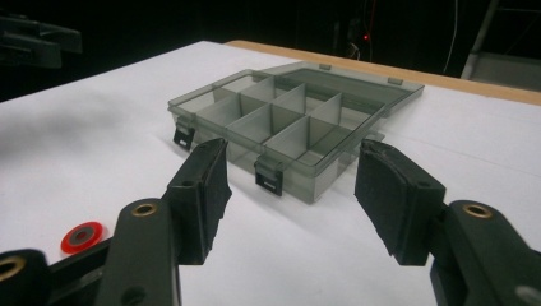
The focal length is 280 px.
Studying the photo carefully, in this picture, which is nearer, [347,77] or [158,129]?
[158,129]

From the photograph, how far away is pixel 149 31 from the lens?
107.9cm

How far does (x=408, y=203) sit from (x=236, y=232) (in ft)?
0.525

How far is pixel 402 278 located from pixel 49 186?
316 mm

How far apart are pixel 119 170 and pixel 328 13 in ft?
5.179

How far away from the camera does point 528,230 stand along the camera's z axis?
0.195 metres

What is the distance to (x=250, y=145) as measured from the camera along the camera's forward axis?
0.235 meters

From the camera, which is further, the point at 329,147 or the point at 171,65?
the point at 171,65

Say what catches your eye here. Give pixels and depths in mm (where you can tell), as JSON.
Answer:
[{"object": "red disc", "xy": [82, 236], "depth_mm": 208}, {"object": "organizer box", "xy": [290, 120]}]

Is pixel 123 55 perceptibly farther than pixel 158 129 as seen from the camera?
Yes

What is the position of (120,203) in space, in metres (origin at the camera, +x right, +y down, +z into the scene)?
(-0.132, 0.045, 0.244)

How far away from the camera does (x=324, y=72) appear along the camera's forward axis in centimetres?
45.8

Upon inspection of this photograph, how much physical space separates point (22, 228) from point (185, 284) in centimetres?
15.8

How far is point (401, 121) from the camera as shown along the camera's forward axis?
32.4 cm

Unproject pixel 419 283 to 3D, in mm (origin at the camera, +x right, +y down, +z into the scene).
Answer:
(92, 81, 169)

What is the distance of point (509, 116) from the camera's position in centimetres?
31.4

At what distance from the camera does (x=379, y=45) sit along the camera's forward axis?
5.662ft

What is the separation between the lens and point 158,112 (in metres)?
0.383
